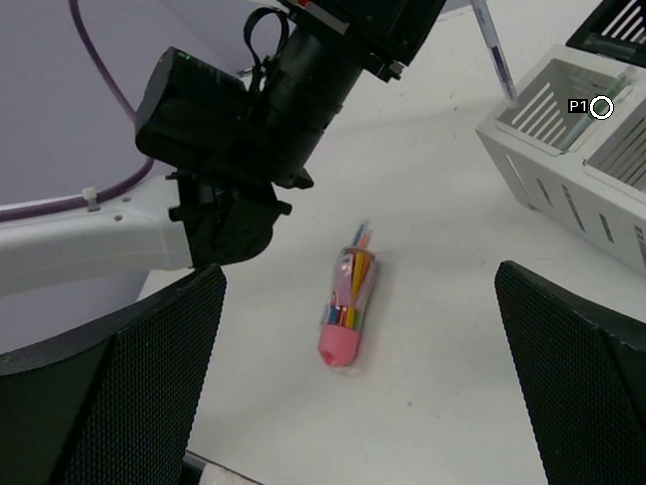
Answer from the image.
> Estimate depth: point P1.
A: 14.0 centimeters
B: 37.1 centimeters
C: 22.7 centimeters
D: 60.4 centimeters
B: 37.1 centimeters
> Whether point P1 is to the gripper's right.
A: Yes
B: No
A: Yes
